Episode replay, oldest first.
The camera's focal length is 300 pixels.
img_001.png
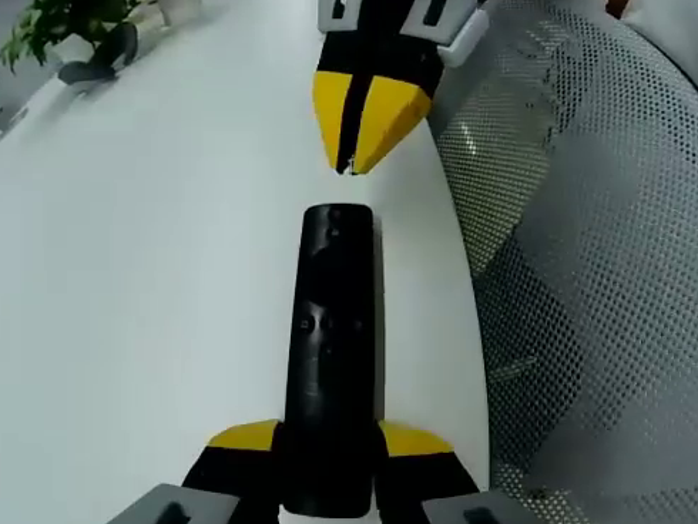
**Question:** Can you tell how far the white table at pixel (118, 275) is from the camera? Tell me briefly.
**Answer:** Looks like 17 cm.

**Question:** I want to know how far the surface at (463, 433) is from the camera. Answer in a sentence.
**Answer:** I'd say 13 cm.

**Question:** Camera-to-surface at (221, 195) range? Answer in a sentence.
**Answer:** It's roughly 20 cm from the lens.

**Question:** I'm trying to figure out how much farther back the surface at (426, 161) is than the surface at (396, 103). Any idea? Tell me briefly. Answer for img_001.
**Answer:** 10 cm behind.

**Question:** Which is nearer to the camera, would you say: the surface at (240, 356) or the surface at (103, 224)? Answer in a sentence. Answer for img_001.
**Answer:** The surface at (240, 356) is in front.

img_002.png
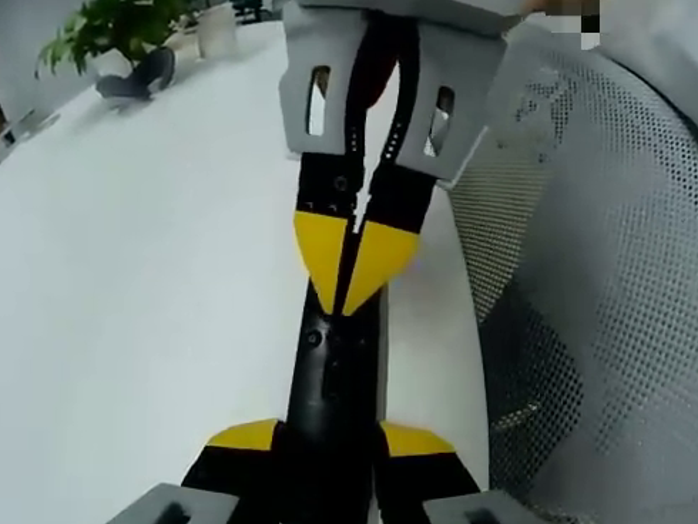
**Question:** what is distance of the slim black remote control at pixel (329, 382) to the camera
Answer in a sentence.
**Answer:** The depth is 14 cm.

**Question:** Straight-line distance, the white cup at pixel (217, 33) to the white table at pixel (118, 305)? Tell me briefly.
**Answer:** About 60 cm.

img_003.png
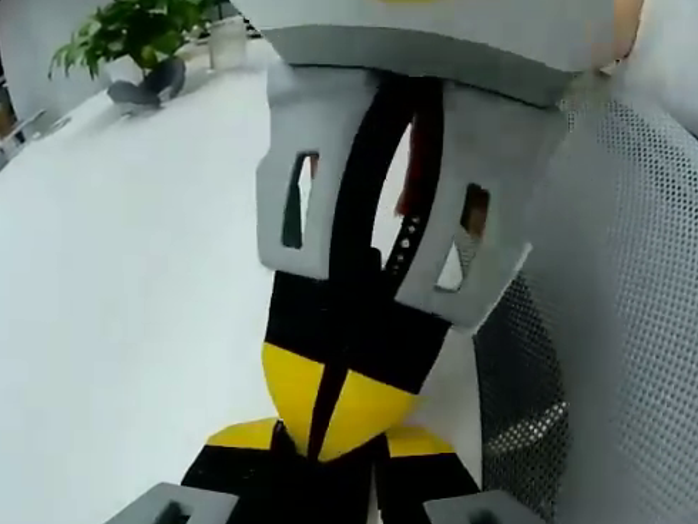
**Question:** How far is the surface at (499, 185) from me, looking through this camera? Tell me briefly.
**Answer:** Looks like 7 cm.

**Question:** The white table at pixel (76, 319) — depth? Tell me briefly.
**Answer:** About 15 cm.

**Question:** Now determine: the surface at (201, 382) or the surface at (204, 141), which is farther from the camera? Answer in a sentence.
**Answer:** I'd go with the surface at (204, 141).

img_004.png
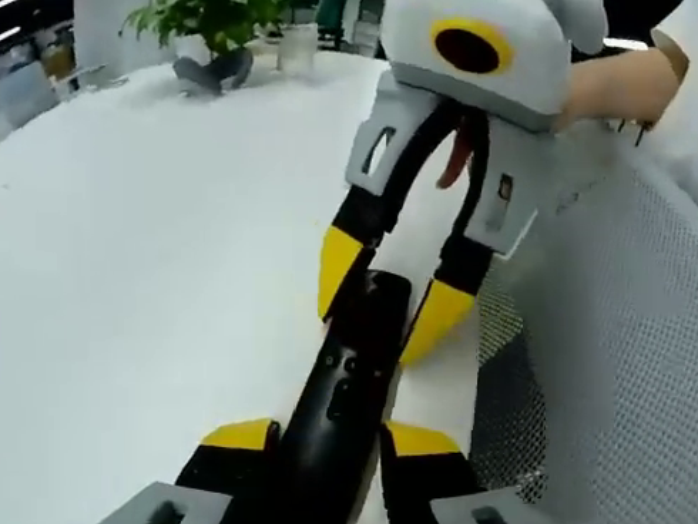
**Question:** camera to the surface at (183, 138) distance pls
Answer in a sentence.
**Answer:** I'd estimate 32 cm.

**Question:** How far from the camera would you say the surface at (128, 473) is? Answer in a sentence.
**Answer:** Its depth is about 9 cm.

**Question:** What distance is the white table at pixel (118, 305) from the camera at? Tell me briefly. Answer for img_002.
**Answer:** Close to 16 cm.

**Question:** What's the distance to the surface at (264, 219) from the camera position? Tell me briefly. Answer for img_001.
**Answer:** 19 cm from the camera.

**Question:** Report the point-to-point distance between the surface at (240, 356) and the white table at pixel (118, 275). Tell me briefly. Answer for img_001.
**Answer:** About 11 cm, straight-line.

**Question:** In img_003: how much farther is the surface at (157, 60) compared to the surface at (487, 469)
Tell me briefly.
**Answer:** Around 28 cm deeper.

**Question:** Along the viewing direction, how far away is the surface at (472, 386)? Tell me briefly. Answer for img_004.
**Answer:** Maybe 16 cm.

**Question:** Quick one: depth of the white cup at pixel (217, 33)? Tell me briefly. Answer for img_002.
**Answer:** Roughly 45 cm from the viewpoint.

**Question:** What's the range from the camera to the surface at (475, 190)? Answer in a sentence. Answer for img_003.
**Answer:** It's about 7 cm away.

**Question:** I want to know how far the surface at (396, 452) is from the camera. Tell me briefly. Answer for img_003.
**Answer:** About 8 cm from the camera.

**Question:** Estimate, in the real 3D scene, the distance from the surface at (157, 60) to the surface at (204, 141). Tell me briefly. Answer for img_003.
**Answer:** About 33 cm apart.

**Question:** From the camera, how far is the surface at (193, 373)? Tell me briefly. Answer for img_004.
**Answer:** 14 cm from the camera.

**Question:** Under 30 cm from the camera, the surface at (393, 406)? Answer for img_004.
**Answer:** yes

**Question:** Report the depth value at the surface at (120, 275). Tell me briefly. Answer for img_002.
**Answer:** Around 18 cm.

